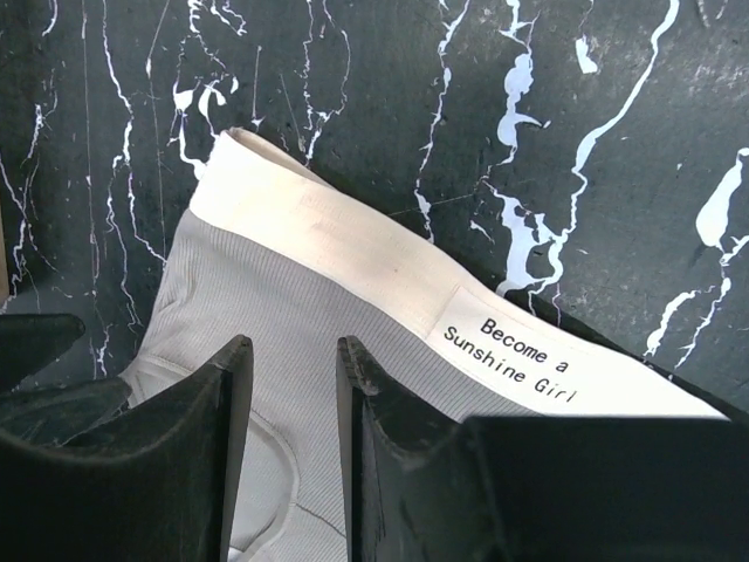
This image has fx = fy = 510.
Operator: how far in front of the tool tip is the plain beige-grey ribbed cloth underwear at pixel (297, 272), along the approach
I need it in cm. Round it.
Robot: 6
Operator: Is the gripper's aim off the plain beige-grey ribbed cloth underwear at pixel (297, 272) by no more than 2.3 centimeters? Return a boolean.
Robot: false
